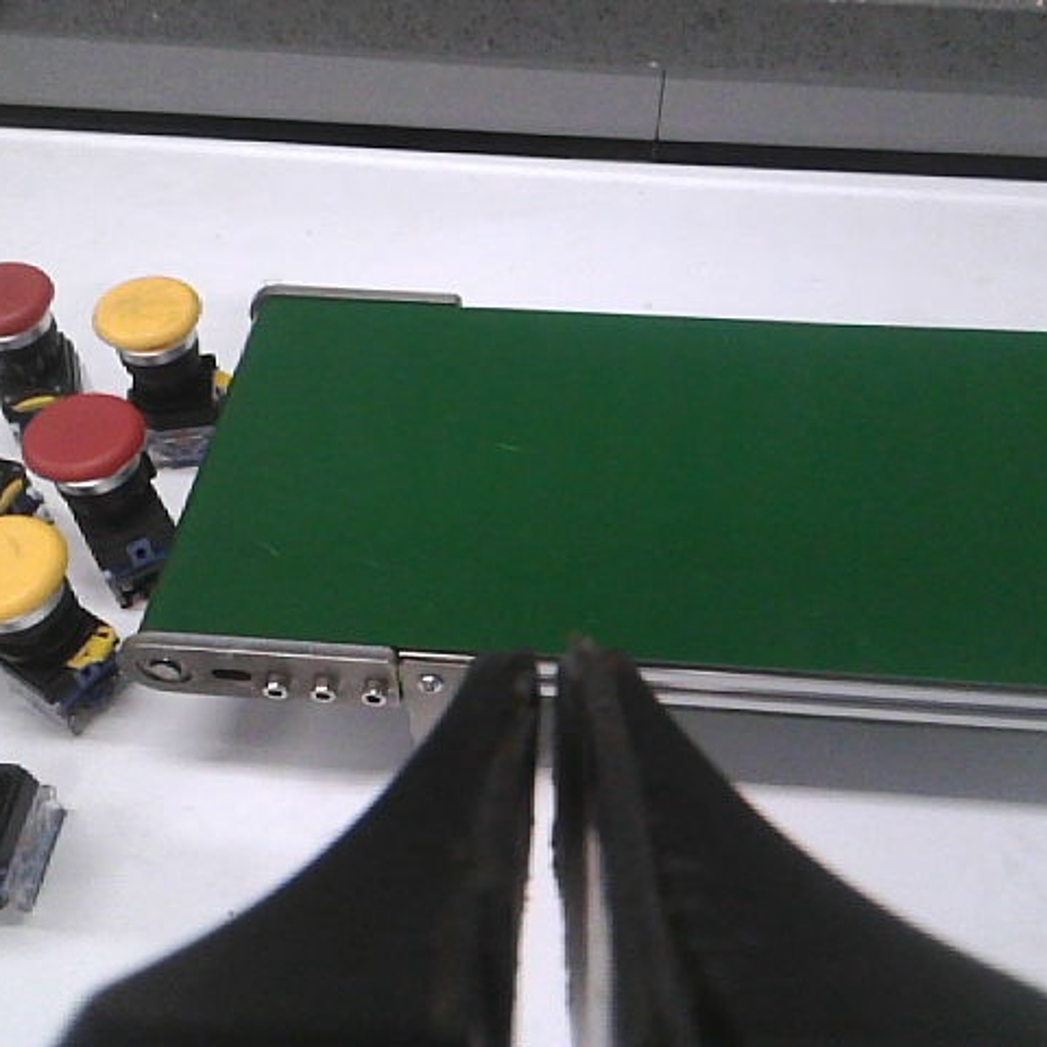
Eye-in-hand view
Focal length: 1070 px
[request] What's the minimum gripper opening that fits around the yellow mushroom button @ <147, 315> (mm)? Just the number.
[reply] 37
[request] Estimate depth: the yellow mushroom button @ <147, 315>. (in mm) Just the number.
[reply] 388
